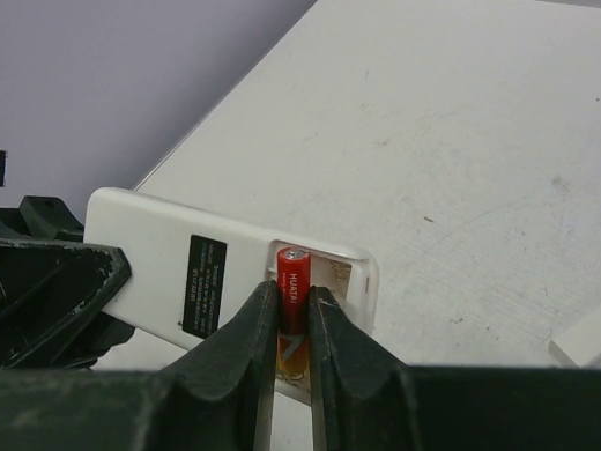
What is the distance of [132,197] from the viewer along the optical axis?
0.189 m

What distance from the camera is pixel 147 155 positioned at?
72.1 cm

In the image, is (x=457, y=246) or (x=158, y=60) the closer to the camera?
(x=457, y=246)

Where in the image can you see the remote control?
(194, 275)

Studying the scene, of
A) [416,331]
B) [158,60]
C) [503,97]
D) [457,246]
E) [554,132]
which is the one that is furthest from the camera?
[158,60]

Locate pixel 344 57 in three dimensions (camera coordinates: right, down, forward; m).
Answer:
(0.064, -0.242, 0.663)

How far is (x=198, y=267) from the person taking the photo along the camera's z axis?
0.171 metres

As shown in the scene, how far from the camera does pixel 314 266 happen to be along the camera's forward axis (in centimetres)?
15.2

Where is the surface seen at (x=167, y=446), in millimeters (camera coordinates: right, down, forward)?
(-11, 19, 38)

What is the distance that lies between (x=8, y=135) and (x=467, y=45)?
1.950ft

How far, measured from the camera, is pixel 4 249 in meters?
0.198

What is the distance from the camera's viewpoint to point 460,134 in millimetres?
515

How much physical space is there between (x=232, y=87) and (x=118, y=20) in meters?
0.185

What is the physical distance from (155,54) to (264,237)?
1.970 feet

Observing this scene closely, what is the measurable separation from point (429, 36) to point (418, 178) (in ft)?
0.807

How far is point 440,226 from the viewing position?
0.460 meters

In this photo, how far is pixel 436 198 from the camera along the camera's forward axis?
1.576 ft

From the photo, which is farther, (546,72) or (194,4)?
(194,4)
